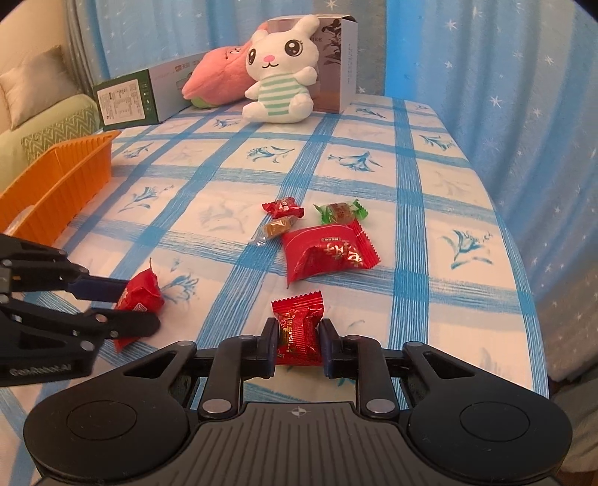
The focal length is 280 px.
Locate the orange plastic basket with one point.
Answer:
[56,186]

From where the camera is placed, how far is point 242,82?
1.536 ft

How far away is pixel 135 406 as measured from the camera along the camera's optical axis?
0.050 m

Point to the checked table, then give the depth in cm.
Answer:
(430, 194), 27.1 cm

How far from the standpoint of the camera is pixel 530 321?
0.535ft

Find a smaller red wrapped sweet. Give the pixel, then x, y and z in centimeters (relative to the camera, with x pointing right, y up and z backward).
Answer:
(298, 329), at (0.0, -3.5, -13.5)

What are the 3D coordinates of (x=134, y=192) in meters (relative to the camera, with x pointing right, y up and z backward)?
(-0.208, 0.085, -0.304)

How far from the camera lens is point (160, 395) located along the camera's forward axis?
0.184 ft

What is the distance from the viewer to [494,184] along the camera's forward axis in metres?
0.542

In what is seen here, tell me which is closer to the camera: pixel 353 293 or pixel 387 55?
pixel 353 293

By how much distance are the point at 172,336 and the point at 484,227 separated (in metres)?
0.296

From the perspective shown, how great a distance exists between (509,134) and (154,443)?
2.356 feet

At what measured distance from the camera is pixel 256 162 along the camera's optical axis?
0.323 m

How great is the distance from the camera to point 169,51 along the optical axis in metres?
0.723

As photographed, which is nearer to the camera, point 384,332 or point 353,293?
point 384,332

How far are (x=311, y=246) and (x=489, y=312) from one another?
0.147 m

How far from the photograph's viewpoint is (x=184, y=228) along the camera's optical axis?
25.1cm

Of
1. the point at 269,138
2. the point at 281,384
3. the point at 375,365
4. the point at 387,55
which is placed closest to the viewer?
the point at 375,365

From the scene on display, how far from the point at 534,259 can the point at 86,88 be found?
2113 millimetres

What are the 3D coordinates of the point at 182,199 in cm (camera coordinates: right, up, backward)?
(-12.8, 6.6, -28.4)
